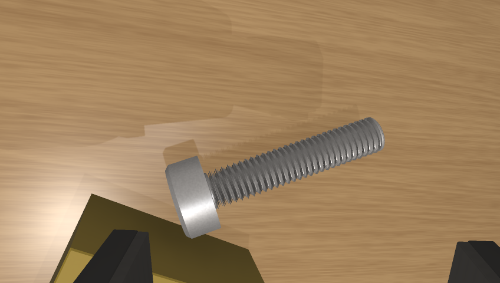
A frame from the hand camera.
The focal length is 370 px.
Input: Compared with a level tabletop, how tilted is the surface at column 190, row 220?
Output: ~8 deg.
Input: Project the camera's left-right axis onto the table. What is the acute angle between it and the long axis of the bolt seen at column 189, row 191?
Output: ~15 deg.
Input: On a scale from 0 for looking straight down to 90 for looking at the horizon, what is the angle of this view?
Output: ~20 deg.
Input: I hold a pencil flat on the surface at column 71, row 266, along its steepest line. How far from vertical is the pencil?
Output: ~90 deg.
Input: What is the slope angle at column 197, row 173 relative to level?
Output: ~54 deg.
